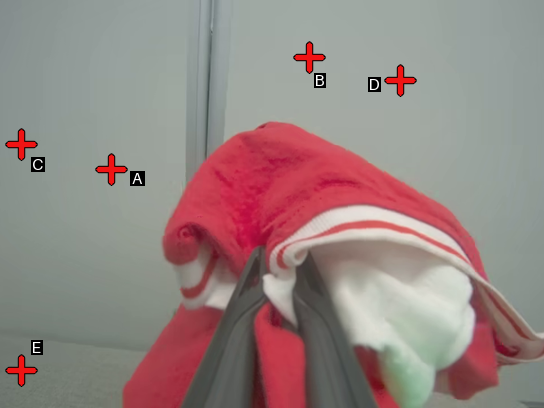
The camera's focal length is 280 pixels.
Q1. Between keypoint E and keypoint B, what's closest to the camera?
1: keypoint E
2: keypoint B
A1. 1

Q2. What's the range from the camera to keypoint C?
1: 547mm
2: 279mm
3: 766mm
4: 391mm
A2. 1

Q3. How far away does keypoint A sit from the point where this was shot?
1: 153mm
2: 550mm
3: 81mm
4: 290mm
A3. 2

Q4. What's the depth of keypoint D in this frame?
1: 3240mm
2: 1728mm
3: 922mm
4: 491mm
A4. 4

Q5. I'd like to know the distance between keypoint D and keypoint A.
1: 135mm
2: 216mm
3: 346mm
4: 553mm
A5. 4

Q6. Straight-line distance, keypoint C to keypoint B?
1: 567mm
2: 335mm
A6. 1

